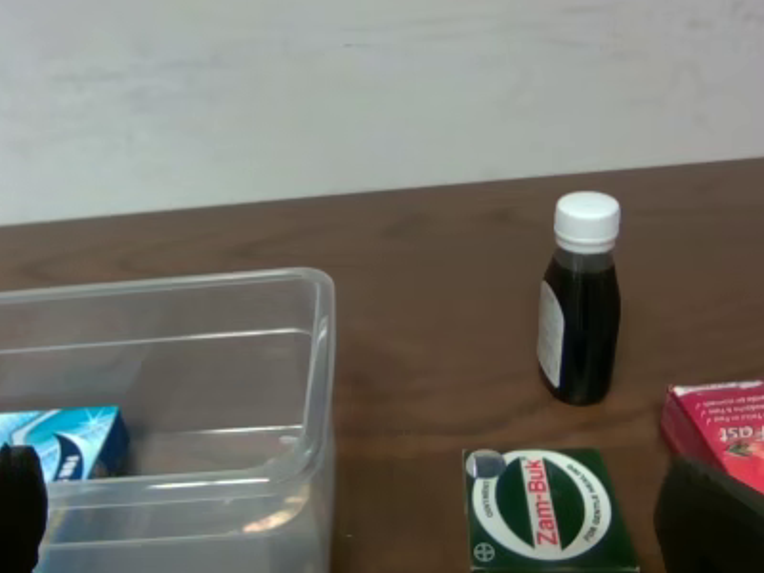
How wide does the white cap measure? Approximately 2.8 cm.
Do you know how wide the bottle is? Approximately 3.7 cm.
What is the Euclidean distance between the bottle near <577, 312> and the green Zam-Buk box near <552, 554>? Approximately 12.0 cm.
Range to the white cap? Approximately 28.9 cm.
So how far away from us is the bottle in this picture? Approximately 31.0 cm.
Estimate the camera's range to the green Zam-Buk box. Approximately 23.8 cm.
